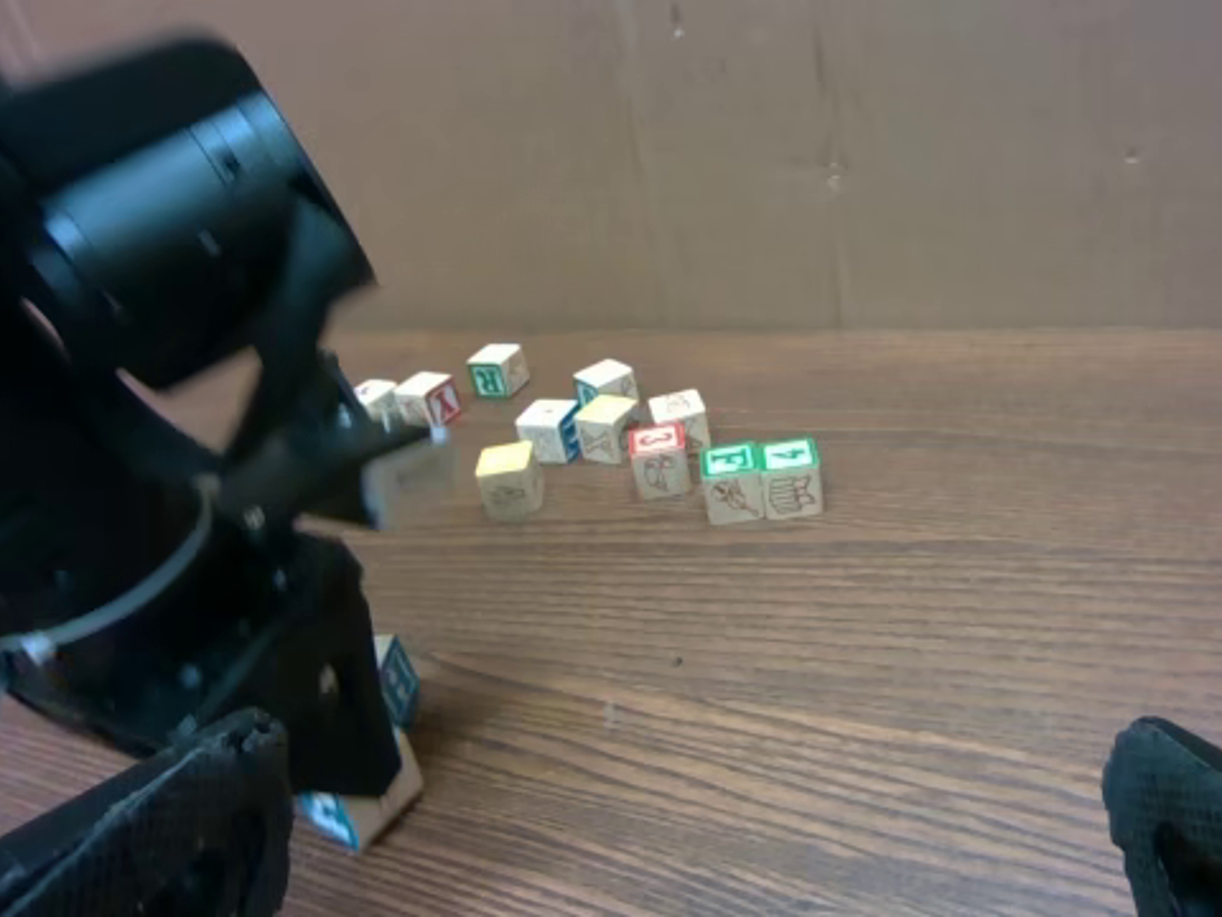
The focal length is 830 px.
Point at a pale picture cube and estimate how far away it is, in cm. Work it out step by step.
Pixel: (660, 462)
Edges: (655, 425), (665, 496)
Size in the image = √((665 − 655)² + (496 − 425)²) = 72 px
Physical size ≈ 4.0 cm
Distance = focal length × physical size / size in the image = 830 × 4.0 / 72 = 46.1 cm
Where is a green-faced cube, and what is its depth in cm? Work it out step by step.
Pixel: (734, 487)
Edges: (728, 447), (737, 520)
Size in the image = √((737 − 728)² + (520 − 447)²) = 74 px
Physical size ≈ 3.9 cm
Distance = focal length × physical size / size in the image = 830 × 3.9 / 74 = 43.7 cm
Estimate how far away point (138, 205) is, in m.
0.17
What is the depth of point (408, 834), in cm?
29.9
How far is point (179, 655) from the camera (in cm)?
21.2
